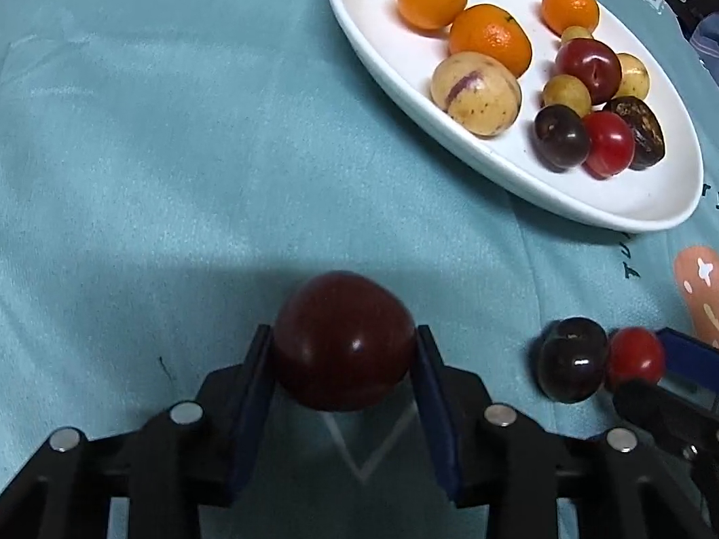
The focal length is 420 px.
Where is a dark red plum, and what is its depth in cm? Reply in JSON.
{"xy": [341, 338], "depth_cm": 9.9}
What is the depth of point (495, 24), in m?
0.175
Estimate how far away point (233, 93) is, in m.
0.164
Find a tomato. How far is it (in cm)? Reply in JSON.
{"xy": [635, 356], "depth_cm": 12.8}
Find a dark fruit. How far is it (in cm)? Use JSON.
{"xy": [572, 359], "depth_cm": 12.3}
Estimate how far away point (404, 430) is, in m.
0.121
